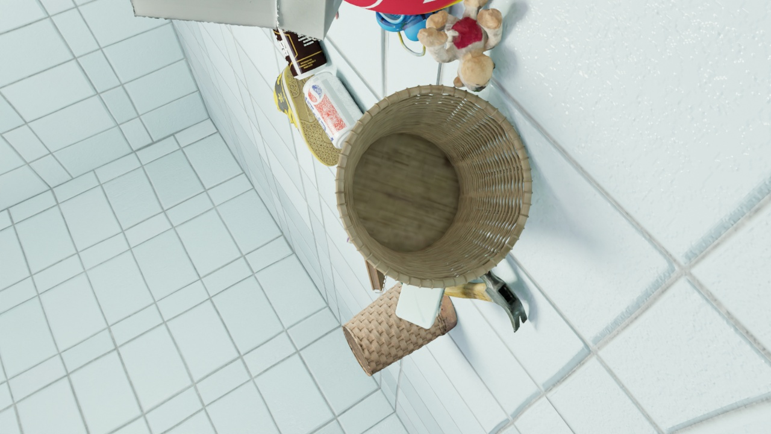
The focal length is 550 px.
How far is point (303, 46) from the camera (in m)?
1.024
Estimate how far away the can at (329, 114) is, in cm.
105.1
